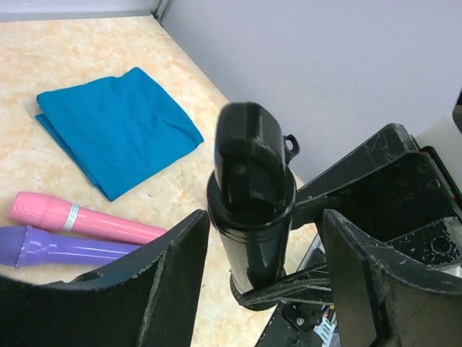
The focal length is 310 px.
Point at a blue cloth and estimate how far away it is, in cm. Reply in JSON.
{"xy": [123, 129], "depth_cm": 55.3}
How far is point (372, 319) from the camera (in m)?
0.081
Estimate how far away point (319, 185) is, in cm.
19.2
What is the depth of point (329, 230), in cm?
13.2
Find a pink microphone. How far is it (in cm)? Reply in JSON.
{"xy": [40, 210], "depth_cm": 38.5}
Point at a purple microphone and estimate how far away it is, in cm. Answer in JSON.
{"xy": [22, 246], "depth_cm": 35.1}
